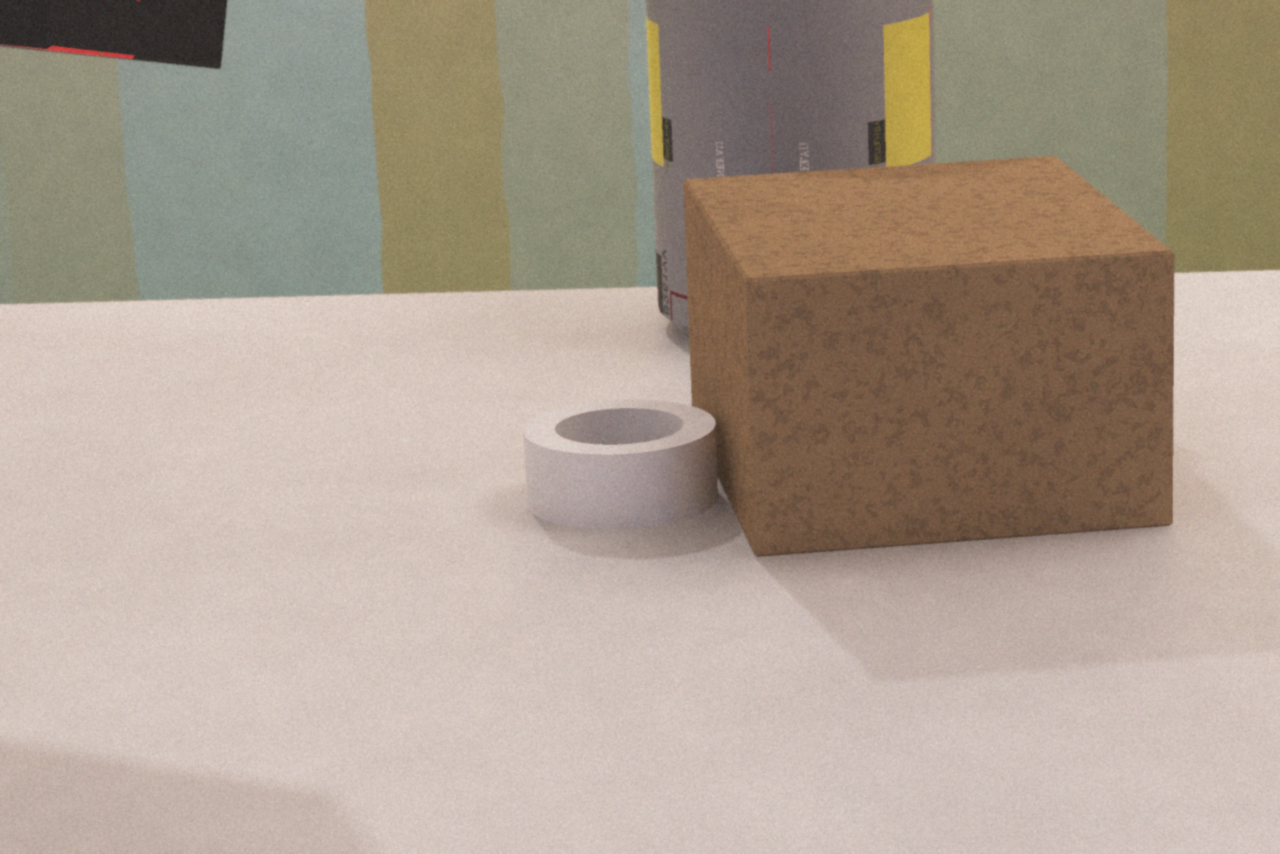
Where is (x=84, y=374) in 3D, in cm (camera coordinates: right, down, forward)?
(-16.2, -1.5, 92.6)

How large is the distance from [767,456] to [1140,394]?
0.291 ft

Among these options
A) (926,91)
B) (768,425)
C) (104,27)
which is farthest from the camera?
(926,91)

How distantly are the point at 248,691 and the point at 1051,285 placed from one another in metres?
0.21

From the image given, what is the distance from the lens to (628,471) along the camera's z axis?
0.76 metres

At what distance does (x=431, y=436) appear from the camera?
2.790 ft

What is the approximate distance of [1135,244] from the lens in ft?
2.43

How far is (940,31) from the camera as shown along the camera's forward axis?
3904 mm

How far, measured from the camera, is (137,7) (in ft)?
2.29

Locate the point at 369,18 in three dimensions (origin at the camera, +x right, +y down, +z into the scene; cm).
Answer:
(-34.1, -51.5, 400.7)

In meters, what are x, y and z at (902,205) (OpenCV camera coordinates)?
(0.065, -0.055, 0.791)

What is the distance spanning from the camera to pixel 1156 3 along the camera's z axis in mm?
3855

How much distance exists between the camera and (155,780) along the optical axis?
628 mm

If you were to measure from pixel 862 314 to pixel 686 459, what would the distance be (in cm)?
6.6

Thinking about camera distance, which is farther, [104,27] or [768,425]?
[768,425]

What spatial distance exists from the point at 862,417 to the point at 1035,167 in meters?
0.12

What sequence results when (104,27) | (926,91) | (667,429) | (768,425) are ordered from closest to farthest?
1. (104,27)
2. (768,425)
3. (667,429)
4. (926,91)

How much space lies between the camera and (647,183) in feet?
13.17

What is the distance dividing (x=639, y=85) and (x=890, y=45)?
3100mm

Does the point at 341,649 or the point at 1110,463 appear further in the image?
the point at 1110,463

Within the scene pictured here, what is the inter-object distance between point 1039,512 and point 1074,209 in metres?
0.08

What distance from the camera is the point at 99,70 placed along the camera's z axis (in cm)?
408.0
